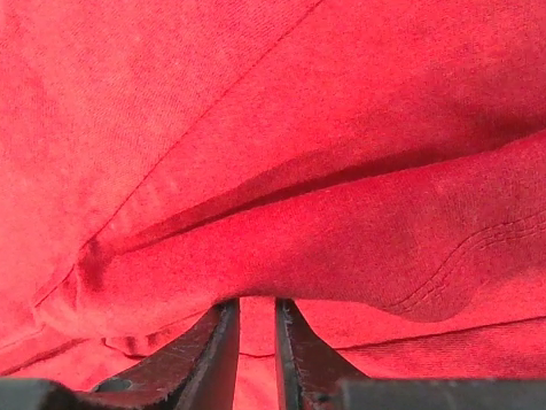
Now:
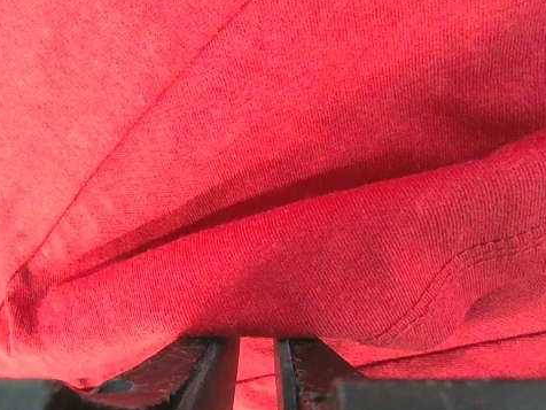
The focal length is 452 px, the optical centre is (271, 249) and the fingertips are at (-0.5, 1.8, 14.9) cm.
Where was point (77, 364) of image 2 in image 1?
[134, 318]
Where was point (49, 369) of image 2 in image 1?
[109, 324]
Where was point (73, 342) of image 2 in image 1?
[133, 299]
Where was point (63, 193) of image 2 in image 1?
[135, 174]
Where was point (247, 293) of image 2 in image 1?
[291, 259]
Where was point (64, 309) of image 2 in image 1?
[127, 272]
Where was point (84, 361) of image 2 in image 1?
[141, 315]
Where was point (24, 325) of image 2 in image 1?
[91, 285]
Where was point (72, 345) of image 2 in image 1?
[132, 301]
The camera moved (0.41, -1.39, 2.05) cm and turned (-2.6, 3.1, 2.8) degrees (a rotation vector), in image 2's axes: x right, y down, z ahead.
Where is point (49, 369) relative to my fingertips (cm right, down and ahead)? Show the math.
Match in image 1: (109, 324)
Lens distortion: small
Without the rotation = (109, 324) rotated by (2.6, -3.1, -2.8) degrees = (86, 313)
Parallax in y = 313 - 369 = -56 px
Pixels from centre = 313 - 249 = 64 px
Depth = (focal length * move down - pixels from centre * move ahead) / parallax = (452 * (-1.39) - 64 * 2.05) / (-56) = (-628.28 - 131.2) / (-56) = -759.48 / (-56) = 13.6 cm
Right of the camera = (x - centre x) * depth / focal length = (49 - 271) * 13.6 / 452 = -6.7 cm
Down from the camera = (y - centre y) * depth / focal length = (369 - 249) * 13.6 / 452 = 3.6 cm
From the fingertips = (right, down, depth) - fingertips = (-6.7, 3.6, 13.6) - (-0.5, 1.8, 14.9) = (-6.2, 1.8, -1.3) cm
Is that point where the fingertips would close? no
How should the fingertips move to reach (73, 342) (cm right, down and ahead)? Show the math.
Match in image 1: (133, 299)
Lens distortion: small
Without the rotation = (133, 299) rotated by (2.6, -3.1, -2.8) degrees = (109, 286)
Parallax in y = 286 - 342 = -56 px
Pixels from centre = 286 - 249 = 37 px
Depth = (focal length * move down - pixels from centre * move ahead) / parallax = (452 * (-1.39) - 37 * 2.05) / (-56) = (-628.28 - 75.85) / (-56) = -704.13 / (-56) = 12.6 cm
Right of the camera = (x - centre x) * depth / focal length = (73 - 271) * 12.6 / 452 = -5.5 cm
Down from the camera = (y - centre y) * depth / focal length = (342 - 249) * 12.6 / 452 = 2.6 cm
From the fingertips = (right, down, depth) - fingertips = (-5.5, 2.6, 12.6) - (-0.5, 1.8, 14.9) = (-5.0, 0.8, -2.3) cm
Is that point where the fingertips would close? maybe
